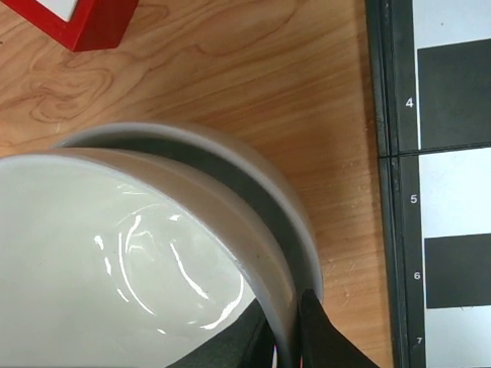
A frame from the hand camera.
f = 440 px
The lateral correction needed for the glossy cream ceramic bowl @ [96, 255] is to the left.
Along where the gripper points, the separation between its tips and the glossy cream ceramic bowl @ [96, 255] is 18 mm.
